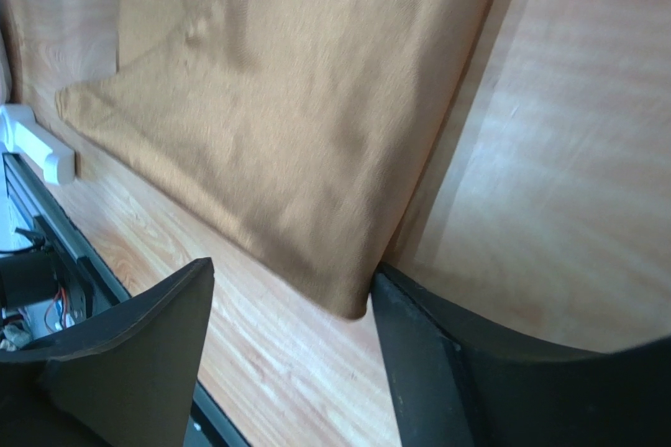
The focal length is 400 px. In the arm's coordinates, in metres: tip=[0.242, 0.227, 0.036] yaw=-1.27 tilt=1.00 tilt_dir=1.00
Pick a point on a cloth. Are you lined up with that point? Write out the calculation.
Cloth: at (271, 113)
Spot straight below the gripper: (318, 260)
Offset right in the image ≈ -0.031 m
Offset up in the image ≈ 0.059 m
Image right, in the arm's axes = (cos(yaw), sin(yaw)) = (cos(-1.27), sin(-1.27)) = (0.296, -0.955)
Image up, in the arm's axes = (-sin(yaw), cos(yaw)) = (0.955, 0.296)
Move = offset right * image right + offset up * image up = -0.031 * (0.296, -0.955) + 0.059 * (0.955, 0.296) = (0.047, 0.047) m
New position = tip + move = (0.242, 0.227) + (0.047, 0.047) = (0.289, 0.274) m
Distance to move = sqrt(0.047^2 + 0.047^2) = 0.066 m
Lined up (within 0.02 m)? 0.066 >= 0.02, so no
